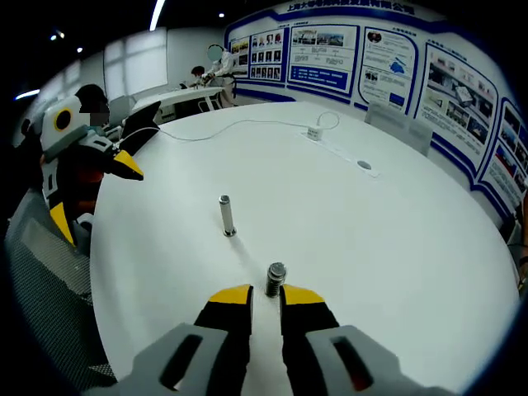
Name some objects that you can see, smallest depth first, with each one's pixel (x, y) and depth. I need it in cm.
metal screw: [276, 271]; 12.5 cm
black laptop: [144, 117]; 41.2 cm
white power adapter: [314, 133]; 44.6 cm
white desk: [167, 99]; 149.8 cm
gray mesh chair: [203, 106]; 199.2 cm

